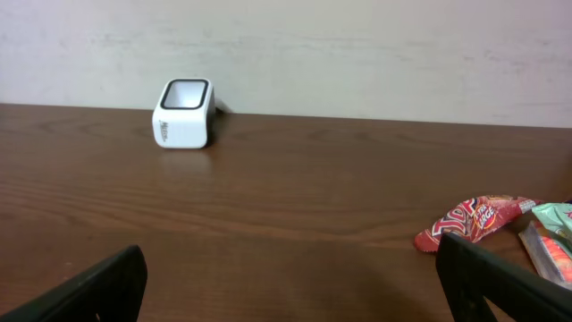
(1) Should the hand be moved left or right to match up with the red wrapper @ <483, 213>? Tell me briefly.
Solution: It's right for the red wrapper @ <483, 213>.
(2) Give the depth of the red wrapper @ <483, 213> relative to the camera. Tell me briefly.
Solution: About 0.323 m.
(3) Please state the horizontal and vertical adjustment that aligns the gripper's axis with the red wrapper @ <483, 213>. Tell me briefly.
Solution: You'd move 0.224 m right and 0.117 m down.
